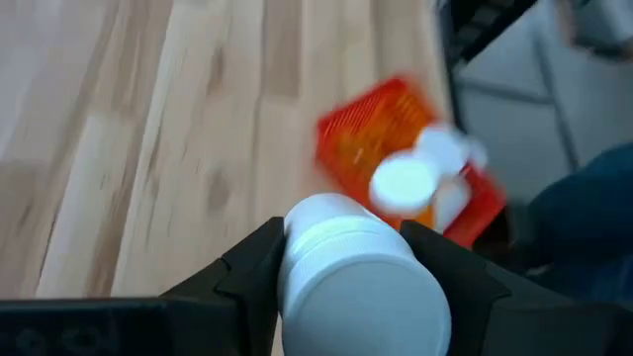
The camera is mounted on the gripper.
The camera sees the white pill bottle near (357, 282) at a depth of 0.07 metres.
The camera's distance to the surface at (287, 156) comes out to 0.30 metres.
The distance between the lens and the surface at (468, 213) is 0.29 metres.
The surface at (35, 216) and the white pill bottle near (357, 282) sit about 0.26 metres from each other.
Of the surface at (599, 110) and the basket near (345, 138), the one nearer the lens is the basket near (345, 138).
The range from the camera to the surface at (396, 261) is 0.07 metres.
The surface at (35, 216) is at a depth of 0.22 metres.
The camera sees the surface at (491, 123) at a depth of 1.69 metres.
